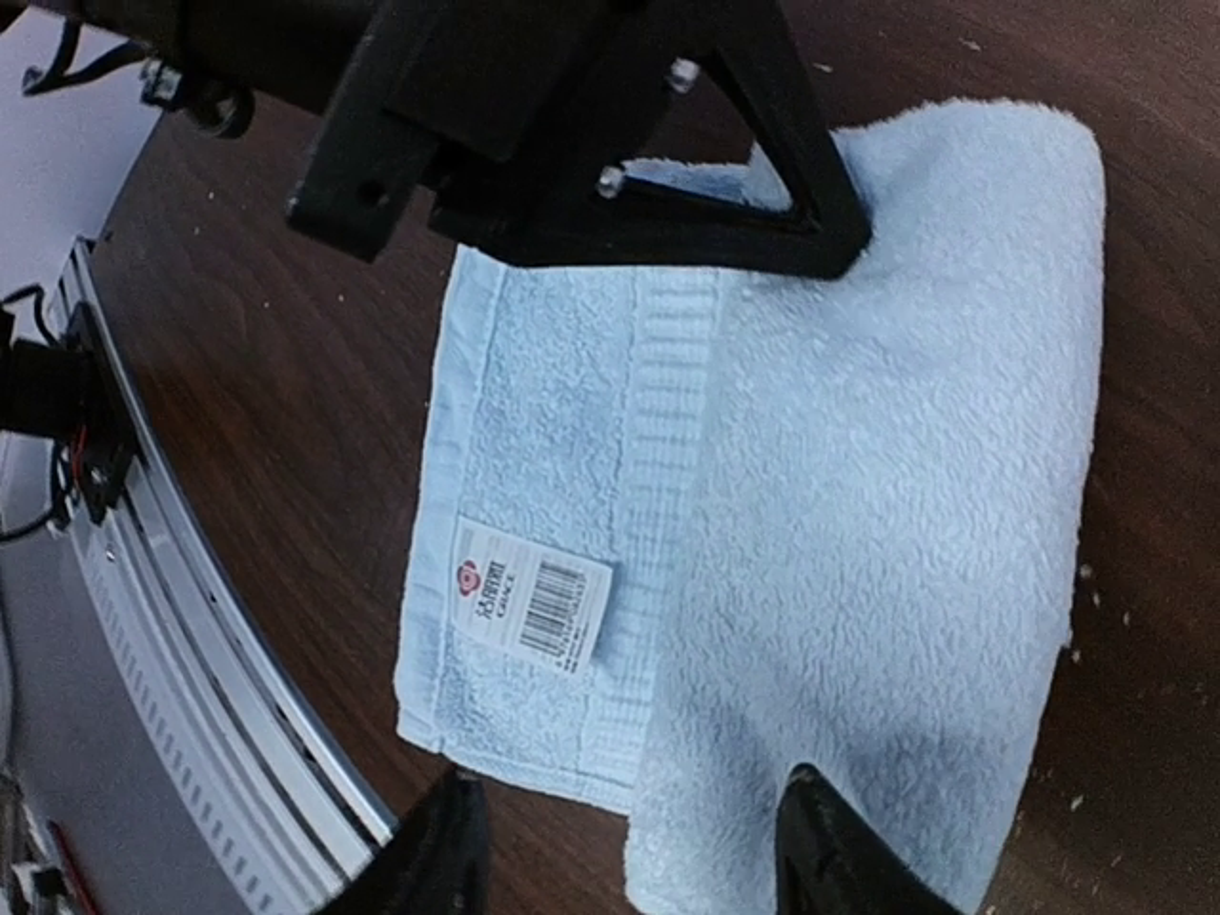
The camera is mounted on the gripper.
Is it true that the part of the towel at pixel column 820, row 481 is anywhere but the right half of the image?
no
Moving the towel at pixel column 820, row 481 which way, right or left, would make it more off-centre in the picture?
right
